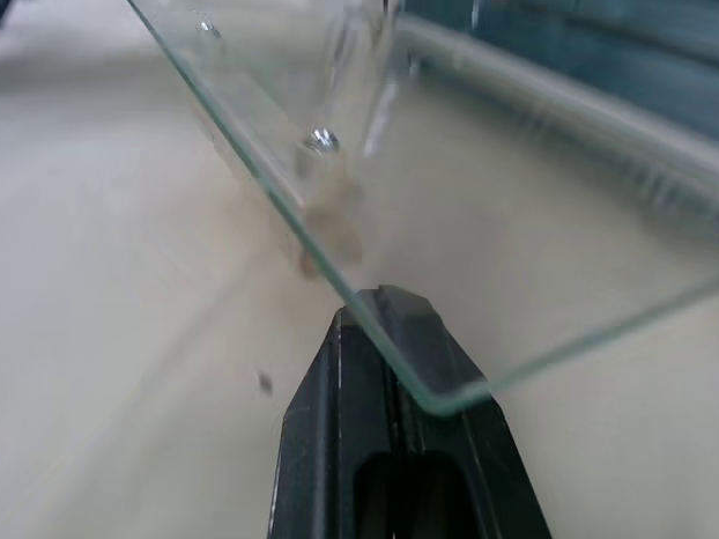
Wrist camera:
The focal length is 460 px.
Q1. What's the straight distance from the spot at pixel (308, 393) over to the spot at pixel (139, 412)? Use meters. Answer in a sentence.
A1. Going straight from the spot at pixel (308, 393) to the spot at pixel (139, 412) covers 0.083m.

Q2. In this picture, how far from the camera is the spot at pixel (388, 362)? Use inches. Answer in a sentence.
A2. The estimated depth of the spot at pixel (388, 362) from the camera is 2.7in.

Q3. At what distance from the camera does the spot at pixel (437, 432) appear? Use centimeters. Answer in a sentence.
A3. The estimated depth of the spot at pixel (437, 432) from the camera is 6.0cm.

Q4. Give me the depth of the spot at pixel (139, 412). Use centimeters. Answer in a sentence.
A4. From the viewpoint of this photo, the spot at pixel (139, 412) is 12.6cm away.

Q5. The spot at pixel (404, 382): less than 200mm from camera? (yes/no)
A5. yes

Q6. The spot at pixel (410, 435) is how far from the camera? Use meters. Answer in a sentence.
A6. The depth of the spot at pixel (410, 435) is 0.061m.

